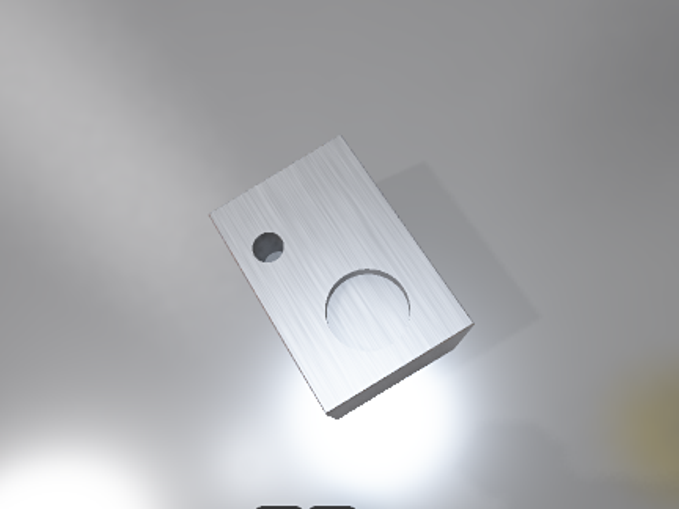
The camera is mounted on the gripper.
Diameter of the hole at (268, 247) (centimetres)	1cm
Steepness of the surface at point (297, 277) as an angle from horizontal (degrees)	0°
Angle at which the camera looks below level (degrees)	71°
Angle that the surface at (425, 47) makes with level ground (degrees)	0°
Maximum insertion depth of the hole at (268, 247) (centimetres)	2cm
